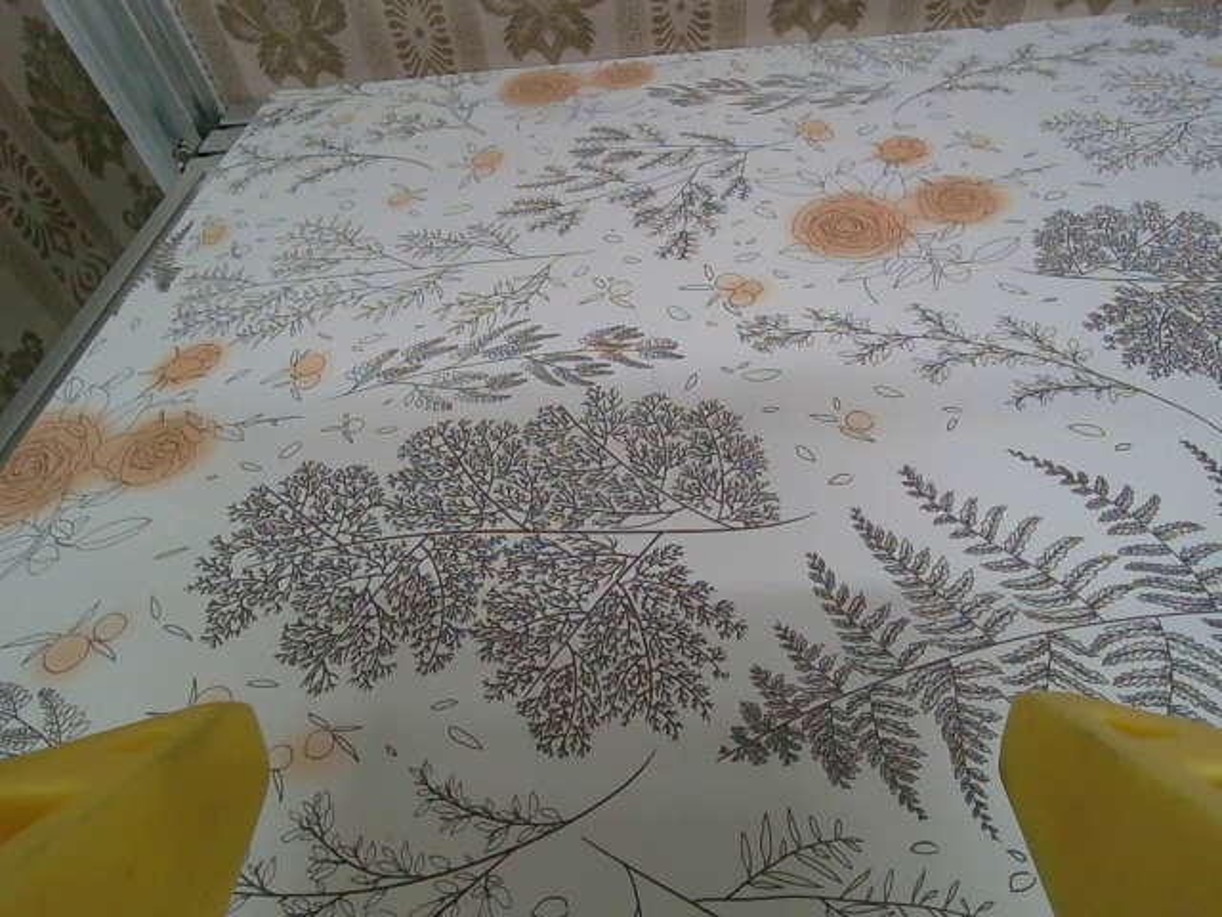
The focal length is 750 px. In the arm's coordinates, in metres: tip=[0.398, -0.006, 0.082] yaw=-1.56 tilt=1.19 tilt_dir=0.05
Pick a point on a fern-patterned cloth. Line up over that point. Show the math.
Fern-patterned cloth: pixel (631, 453)
Going straight down, the gripper lands at: (663, 865)
Offset right in the image: about -0.005 m
Offset up in the image: about 0.103 m
Image right, in the arm's axes = (cos(yaw), sin(yaw)) = (cos(-1.56), sin(-1.56)) = (0.011, -1.000)
Image up, in the arm's axes = (-sin(yaw), cos(yaw)) = (1.000, 0.011)
Move = offset right * image right + offset up * image up = -0.005 * (0.011, -1.000) + 0.103 * (1.000, 0.011) = (0.103, 0.006) m
New position = tip + move = (0.398, -0.006) + (0.103, 0.006) = (0.501, 0.000) m
Distance to move = sqrt(0.103^2 + 0.006^2) = 0.103 m
Lined up to begin with (within 0.02 m)? 0.103 >= 0.02, so no
